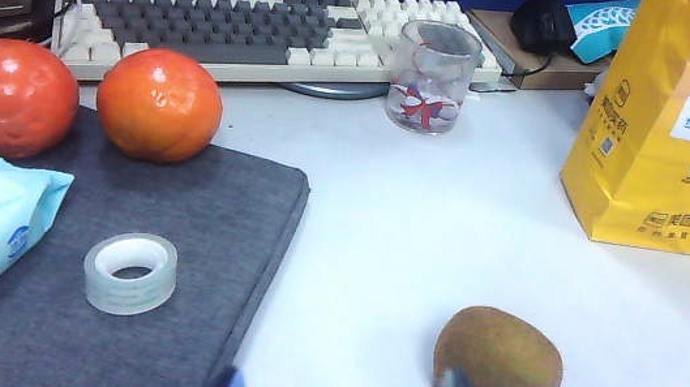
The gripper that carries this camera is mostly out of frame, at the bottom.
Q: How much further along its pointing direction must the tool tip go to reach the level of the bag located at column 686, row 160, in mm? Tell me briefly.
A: Around 321 millimetres forward.
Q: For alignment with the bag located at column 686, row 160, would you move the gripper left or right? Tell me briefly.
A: Right, no doubt.
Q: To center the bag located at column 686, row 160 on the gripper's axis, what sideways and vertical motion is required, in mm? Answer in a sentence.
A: Move the gripper 221 millimetres right and 152 millimetres down.
